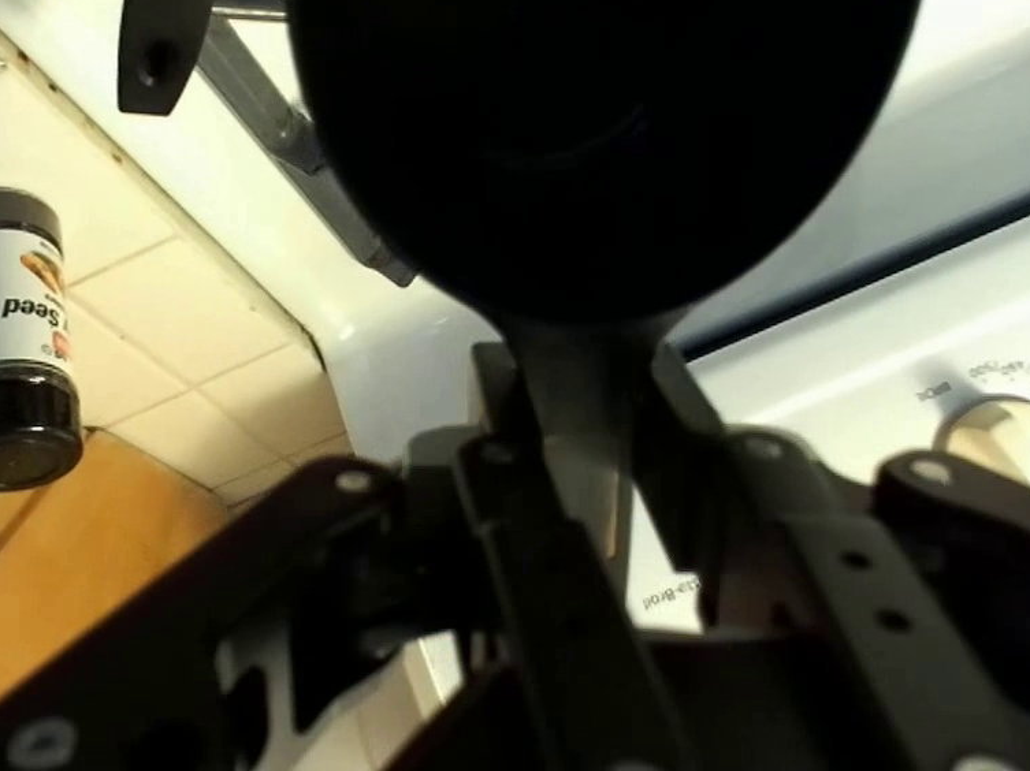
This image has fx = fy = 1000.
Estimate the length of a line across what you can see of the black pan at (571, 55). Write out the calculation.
True size ≈ 8.3 cm
Opposite edges: (296, 55), (900, 55)
Apparent size = 900 - 296 = 604 px
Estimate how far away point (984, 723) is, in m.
0.074
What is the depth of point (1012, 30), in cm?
48.4
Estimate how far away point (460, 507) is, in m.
0.121
